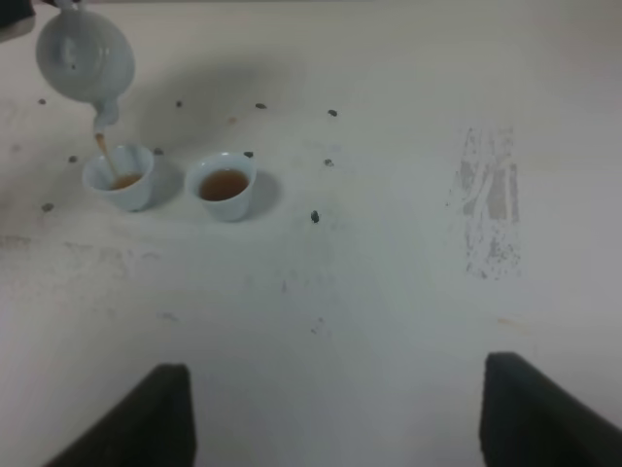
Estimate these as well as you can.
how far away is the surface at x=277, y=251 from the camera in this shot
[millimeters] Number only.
468
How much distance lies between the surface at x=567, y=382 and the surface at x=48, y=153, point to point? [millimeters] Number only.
484
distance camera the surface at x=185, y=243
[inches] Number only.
18.9
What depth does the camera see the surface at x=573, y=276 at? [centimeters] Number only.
43.1
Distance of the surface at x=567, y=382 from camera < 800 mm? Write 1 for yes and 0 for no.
1
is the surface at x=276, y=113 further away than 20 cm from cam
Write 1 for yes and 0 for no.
1
